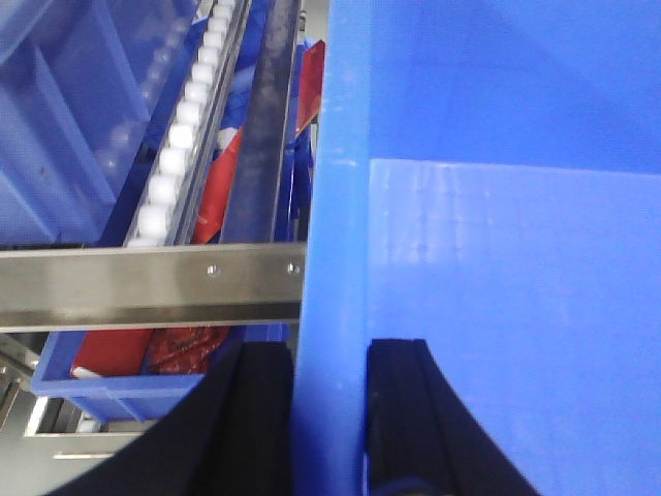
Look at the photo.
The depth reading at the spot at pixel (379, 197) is 0.319 m.
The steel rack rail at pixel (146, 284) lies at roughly 0.376 m from the camera.
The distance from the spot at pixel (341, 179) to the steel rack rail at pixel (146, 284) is 0.268 m.
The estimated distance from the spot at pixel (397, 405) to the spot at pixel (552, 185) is 0.274 m.
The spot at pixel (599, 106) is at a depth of 0.278 m.
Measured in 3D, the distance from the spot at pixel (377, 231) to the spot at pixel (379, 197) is 0.024 m.
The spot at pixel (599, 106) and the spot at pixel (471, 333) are 0.141 m apart.
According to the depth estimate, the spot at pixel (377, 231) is 0.308 m from the camera.
